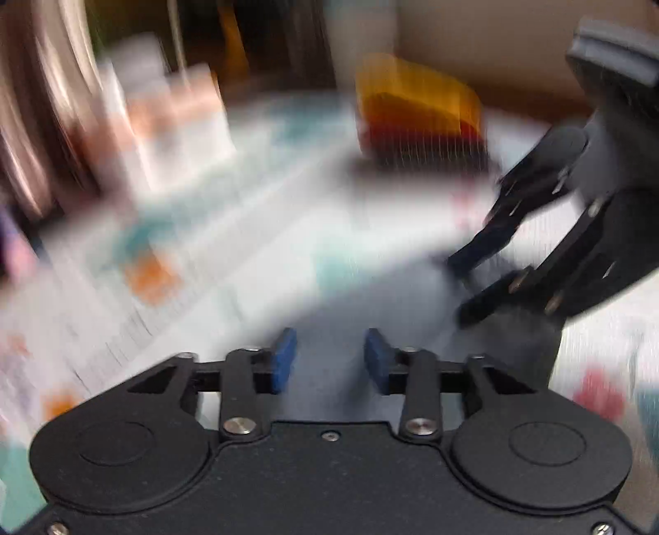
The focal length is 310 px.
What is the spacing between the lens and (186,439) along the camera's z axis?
0.167 feet

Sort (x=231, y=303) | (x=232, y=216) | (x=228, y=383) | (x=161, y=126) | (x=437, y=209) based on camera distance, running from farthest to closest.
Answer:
(x=161, y=126) > (x=232, y=216) > (x=437, y=209) > (x=231, y=303) > (x=228, y=383)

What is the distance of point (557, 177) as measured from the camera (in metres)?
0.14

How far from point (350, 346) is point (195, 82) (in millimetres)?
772

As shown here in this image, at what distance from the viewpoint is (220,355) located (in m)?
0.25

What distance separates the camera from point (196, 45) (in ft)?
3.21

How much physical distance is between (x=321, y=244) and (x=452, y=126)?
0.876 feet

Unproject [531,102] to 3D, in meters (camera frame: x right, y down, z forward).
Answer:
(0.839, -0.679, 0.939)

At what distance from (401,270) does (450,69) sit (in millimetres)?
1290

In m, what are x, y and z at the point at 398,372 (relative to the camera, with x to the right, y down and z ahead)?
(0.022, 0.035, 0.093)

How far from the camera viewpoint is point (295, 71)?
1.37 metres

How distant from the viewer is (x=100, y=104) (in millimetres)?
437

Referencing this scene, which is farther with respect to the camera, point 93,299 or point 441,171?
point 441,171

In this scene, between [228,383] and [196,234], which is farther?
[196,234]

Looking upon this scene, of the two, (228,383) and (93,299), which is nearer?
(228,383)

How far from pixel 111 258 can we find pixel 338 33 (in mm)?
1175

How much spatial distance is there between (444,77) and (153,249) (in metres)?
1.37

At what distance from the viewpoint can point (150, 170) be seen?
23.21 inches

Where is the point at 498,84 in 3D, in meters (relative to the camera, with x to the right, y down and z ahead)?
(0.741, -0.792, 1.026)

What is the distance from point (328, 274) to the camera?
0.32 meters

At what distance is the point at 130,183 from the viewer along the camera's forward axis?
55.7 cm

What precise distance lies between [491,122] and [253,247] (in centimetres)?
75.7

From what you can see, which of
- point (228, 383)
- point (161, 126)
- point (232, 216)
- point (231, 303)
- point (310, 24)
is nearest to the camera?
point (228, 383)
